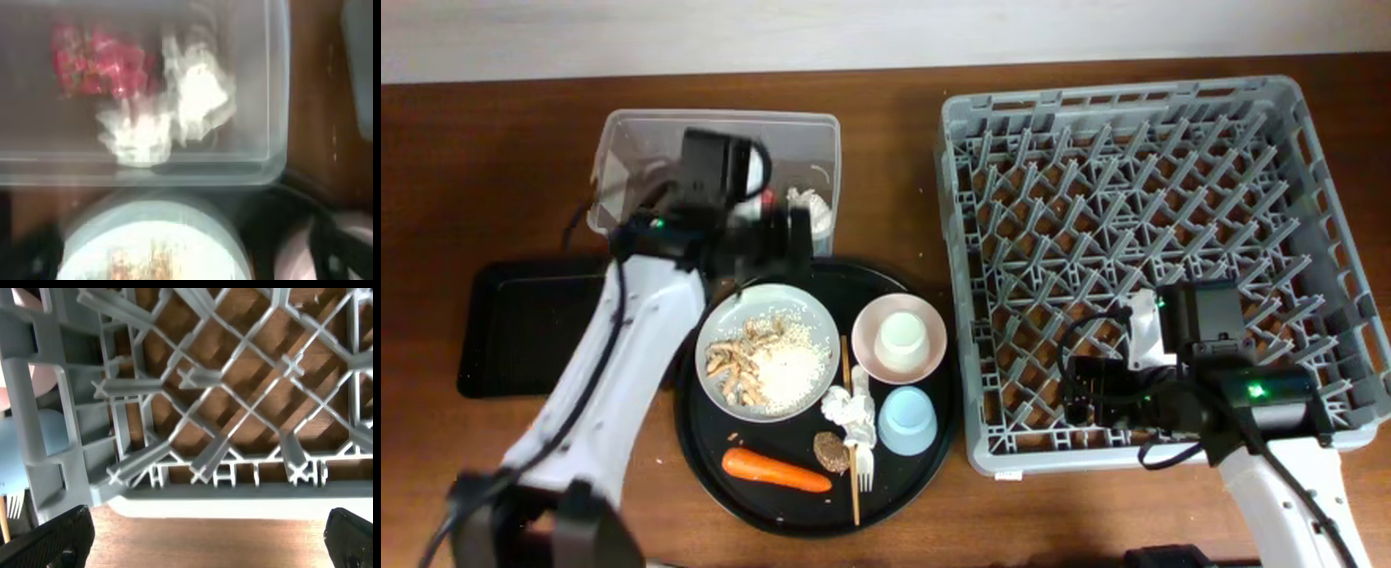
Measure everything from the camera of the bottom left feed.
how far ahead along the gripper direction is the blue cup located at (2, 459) 9.2 centimeters
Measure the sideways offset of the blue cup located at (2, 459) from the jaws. 16.0 centimeters left
